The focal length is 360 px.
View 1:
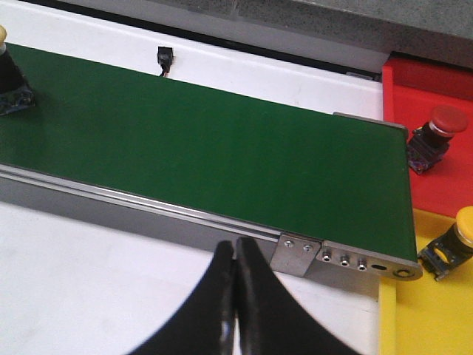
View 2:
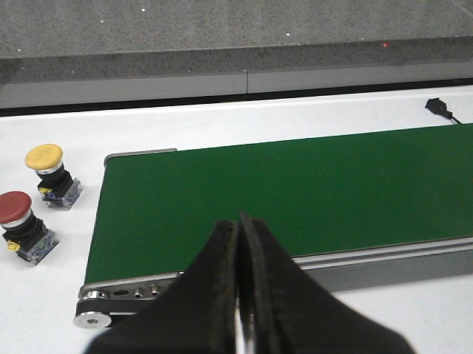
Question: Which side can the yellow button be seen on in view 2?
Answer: left

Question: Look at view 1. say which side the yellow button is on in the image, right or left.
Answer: right

